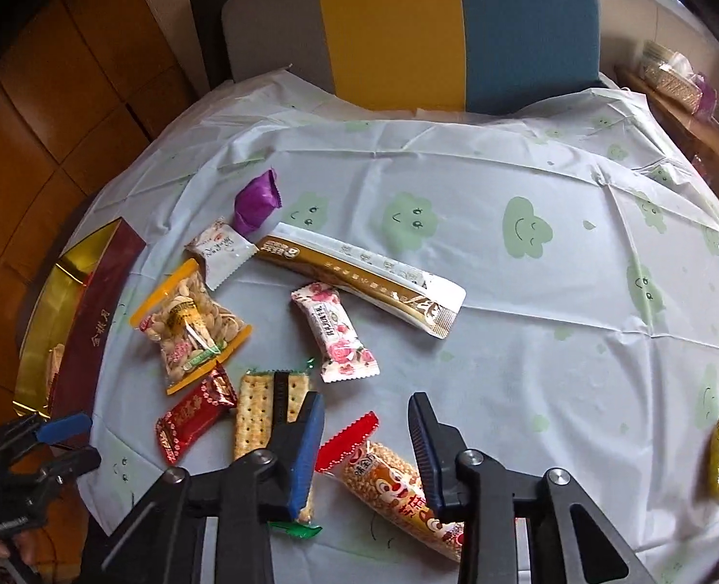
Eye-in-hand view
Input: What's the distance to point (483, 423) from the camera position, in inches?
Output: around 5.9 inches
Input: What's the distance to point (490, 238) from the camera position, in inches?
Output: around 8.5 inches
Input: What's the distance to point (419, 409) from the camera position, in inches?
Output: around 4.0 inches
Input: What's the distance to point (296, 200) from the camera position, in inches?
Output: around 10.8 inches
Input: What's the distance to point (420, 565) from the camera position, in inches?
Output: around 4.3 inches
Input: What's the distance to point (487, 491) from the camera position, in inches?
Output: around 2.3 inches
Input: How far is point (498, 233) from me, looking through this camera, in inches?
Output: around 8.5 inches
